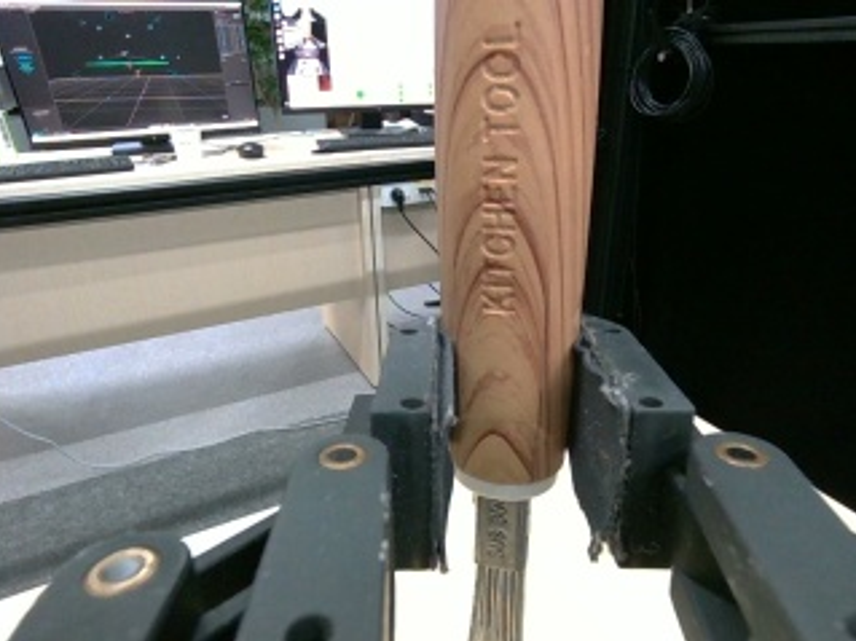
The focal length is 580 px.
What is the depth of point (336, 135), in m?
1.790
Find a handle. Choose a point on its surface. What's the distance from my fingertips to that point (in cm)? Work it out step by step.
Where the fingertips would meet: pixel (508, 360), depth ≈ 11.4 cm
Handle: pixel (516, 46), depth ≈ 8.7 cm
Ahead = object depth − fingertip depth = 8.7 − 11.4 = -2.7 cm
Right of the fingertips ≈ -0.1 cm
Down from the fingertips ≈ -4.9 cm
Distance = √(ahead² + right² + down²) = √((-2.7)² + (-0.1)² + (-4.9)²) = 5.6 cm
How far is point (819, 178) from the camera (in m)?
1.081
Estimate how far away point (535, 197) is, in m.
0.091
